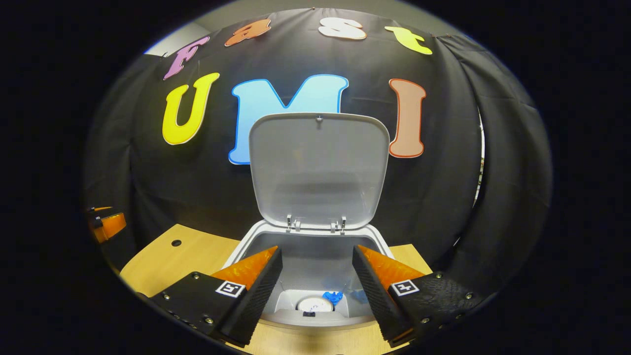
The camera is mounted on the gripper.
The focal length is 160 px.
Input: In terms of depth, which comes first from the camera: point [297, 237] or point [377, 225]?
Output: point [297, 237]
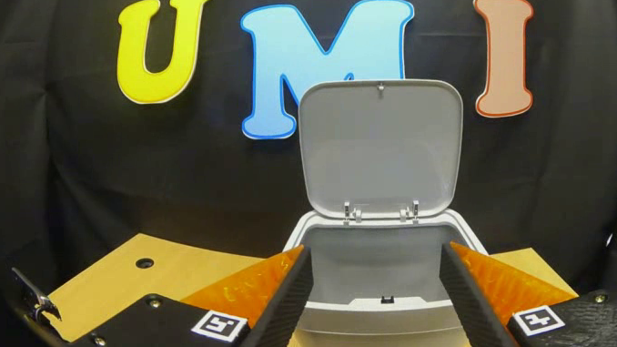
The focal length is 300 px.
Input: In terms of depth, which comes first from the camera: point [586, 123] or point [450, 127]?
Output: point [450, 127]
